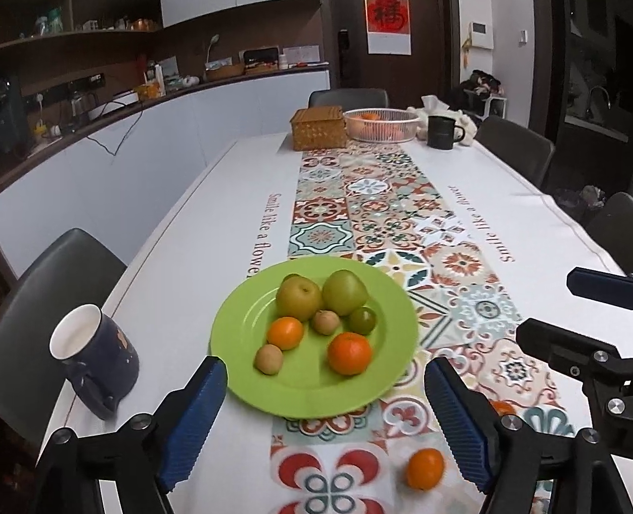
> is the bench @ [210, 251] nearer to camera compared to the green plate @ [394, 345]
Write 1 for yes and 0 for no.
0
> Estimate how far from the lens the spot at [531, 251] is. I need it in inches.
16.0
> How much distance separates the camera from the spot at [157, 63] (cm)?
172.0
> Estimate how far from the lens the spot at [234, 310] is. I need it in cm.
33.9
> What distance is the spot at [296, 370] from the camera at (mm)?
282
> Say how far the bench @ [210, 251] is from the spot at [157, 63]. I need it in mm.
2165
